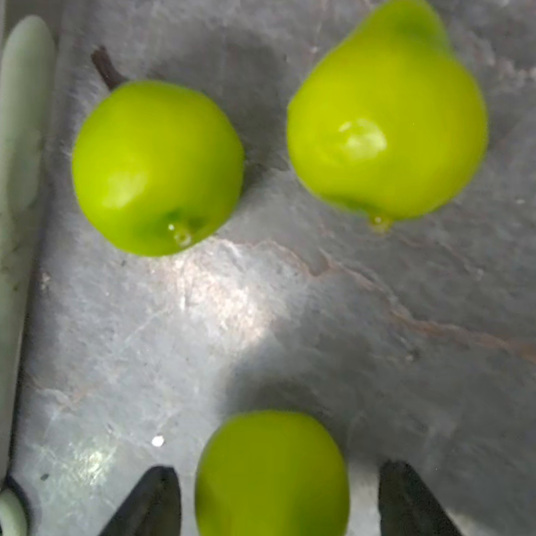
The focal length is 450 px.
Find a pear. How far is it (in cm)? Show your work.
Pixel: (271, 498)
Endpoints: (197, 522), (346, 522)
Apparent span = 346 − 197 = 149 px
Real span ≈ 2.9 cm
Depth = focal length × real span / apparent span = 450 × 2.9 / 149 = 8.8 cm
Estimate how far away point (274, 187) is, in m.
0.097
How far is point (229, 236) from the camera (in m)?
0.102
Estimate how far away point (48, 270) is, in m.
0.119
